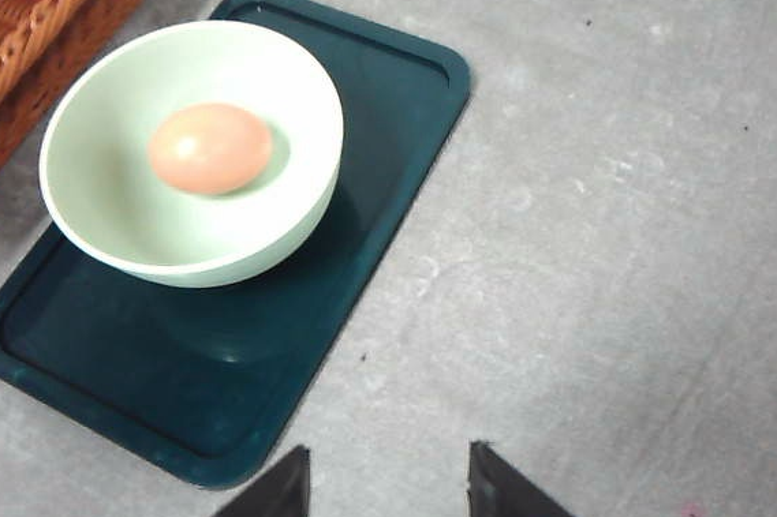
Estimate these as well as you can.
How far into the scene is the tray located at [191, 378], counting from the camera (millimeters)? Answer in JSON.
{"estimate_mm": 294}
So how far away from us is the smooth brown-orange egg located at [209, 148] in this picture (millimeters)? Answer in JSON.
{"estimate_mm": 299}
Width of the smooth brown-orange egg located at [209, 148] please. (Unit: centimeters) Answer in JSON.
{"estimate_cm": 6.0}
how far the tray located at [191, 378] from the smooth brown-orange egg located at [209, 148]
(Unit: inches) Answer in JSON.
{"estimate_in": 4.4}
